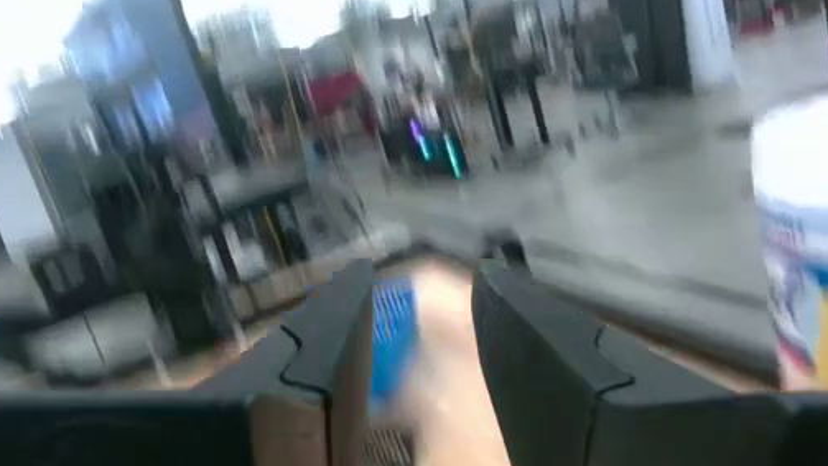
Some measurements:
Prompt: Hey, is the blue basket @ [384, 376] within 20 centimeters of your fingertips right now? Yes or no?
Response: No.

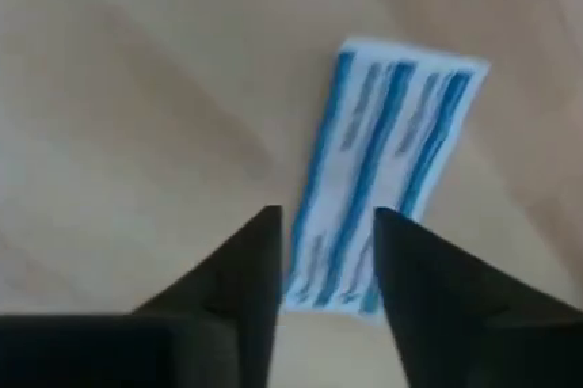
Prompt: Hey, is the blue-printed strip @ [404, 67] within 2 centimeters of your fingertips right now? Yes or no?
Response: No.

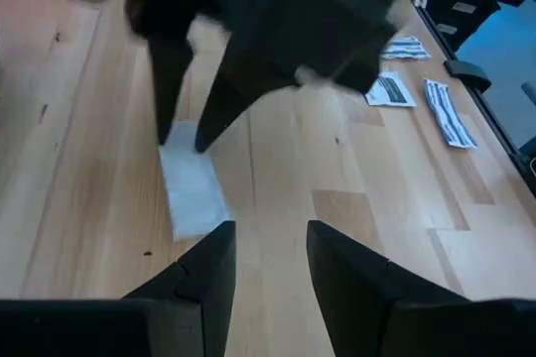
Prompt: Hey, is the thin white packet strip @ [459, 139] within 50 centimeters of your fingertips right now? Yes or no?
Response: Yes.

